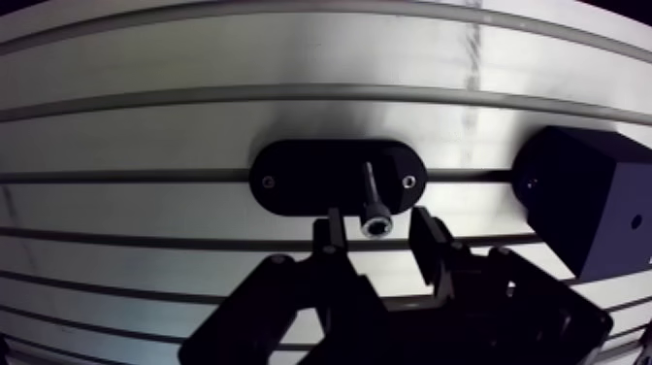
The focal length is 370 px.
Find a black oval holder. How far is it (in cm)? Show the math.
Pixel: (300, 180)
Edge pixels: (248, 177), (428, 177)
Size in the image = 428 - 248 = 180 px
Physical size ~ 10.6 cm
Distance = focal length * physical size / size in the image = 370 * 10.6 / 180 = 21.8 cm
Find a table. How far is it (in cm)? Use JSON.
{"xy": [194, 116], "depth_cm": 20.9}
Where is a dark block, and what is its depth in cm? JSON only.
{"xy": [582, 209], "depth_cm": 17.2}
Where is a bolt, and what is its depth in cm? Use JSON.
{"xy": [372, 194], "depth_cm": 18.7}
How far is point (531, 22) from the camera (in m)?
0.187
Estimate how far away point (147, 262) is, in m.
0.251
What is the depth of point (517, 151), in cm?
21.7
